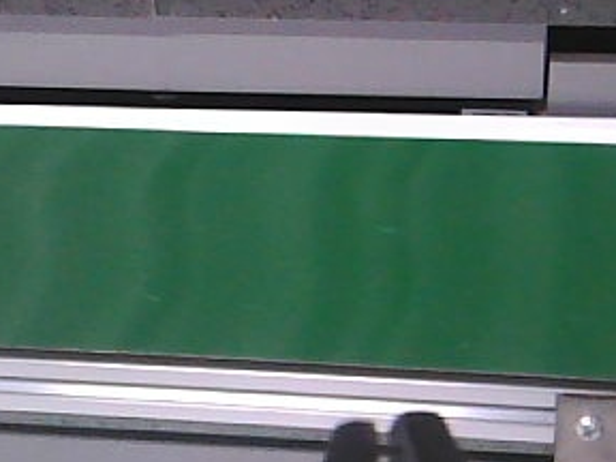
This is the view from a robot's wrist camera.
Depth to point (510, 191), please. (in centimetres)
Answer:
37.8
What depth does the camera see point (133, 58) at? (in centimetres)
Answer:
62.5
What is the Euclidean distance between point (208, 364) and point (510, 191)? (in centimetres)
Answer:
13.6
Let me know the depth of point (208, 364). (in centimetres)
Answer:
30.4
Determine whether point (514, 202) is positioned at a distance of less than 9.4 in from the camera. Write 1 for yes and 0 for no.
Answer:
0
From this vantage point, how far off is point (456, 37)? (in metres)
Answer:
0.587
